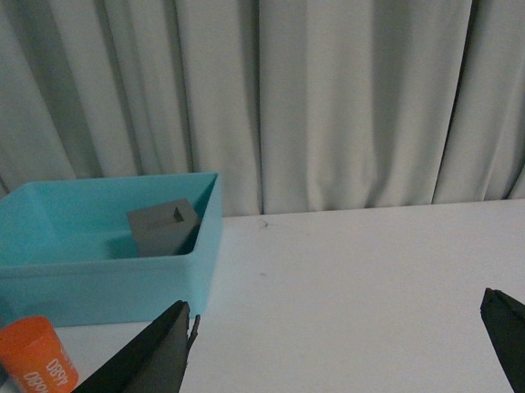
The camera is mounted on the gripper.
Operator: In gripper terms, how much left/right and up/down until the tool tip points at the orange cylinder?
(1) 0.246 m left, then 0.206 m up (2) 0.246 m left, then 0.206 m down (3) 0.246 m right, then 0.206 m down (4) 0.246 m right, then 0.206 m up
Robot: 2
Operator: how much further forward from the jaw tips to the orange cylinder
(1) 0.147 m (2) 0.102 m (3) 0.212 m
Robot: 1
